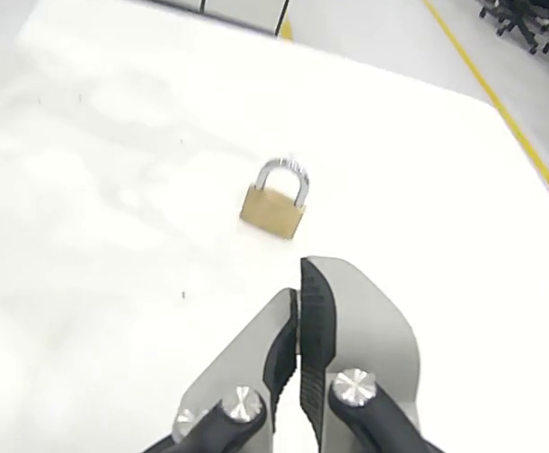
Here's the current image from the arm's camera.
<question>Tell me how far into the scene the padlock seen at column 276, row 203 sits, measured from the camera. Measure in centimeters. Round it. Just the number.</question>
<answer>32</answer>
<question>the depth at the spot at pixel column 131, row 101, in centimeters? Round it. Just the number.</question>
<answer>40</answer>
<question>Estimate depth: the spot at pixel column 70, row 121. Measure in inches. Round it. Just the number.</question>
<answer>14</answer>
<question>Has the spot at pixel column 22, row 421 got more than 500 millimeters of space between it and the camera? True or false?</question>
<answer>False.</answer>
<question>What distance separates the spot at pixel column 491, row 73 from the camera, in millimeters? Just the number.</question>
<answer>3141</answer>
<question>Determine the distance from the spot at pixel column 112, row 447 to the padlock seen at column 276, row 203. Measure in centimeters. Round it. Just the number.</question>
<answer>19</answer>
